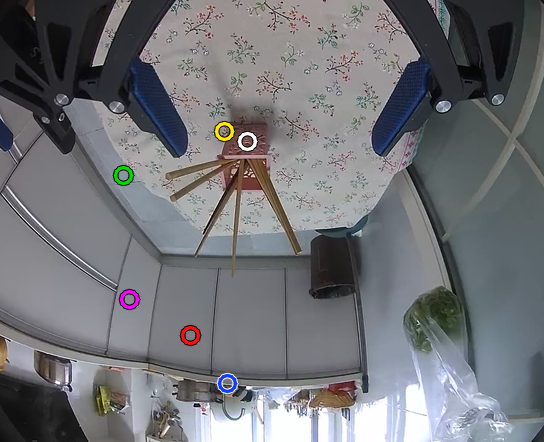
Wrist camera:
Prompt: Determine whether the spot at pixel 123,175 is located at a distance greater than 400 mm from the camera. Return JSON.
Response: {"estimate": true}

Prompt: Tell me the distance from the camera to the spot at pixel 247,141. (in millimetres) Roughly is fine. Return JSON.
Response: {"estimate_mm": 340}

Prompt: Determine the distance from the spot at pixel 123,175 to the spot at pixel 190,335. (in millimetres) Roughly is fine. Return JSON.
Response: {"estimate_mm": 911}

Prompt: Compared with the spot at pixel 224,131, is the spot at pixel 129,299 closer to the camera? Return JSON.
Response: {"estimate": false}

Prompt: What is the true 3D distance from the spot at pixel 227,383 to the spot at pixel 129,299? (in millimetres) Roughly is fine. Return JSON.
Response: {"estimate_mm": 673}

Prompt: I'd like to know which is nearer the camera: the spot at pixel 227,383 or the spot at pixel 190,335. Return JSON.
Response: {"estimate": "spot at pixel 227,383"}

